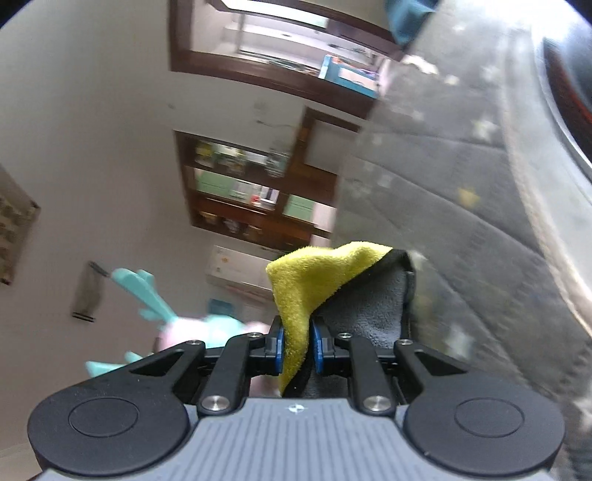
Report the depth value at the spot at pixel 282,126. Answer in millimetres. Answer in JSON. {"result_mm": 2456}
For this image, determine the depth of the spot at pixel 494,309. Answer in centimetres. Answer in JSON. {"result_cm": 11.4}
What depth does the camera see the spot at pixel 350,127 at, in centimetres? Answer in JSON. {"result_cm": 221.9}
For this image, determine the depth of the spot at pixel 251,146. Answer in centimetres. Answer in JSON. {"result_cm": 280.5}
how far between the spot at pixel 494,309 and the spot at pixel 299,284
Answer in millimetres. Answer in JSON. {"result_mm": 103}
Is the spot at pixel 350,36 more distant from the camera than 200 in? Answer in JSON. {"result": false}
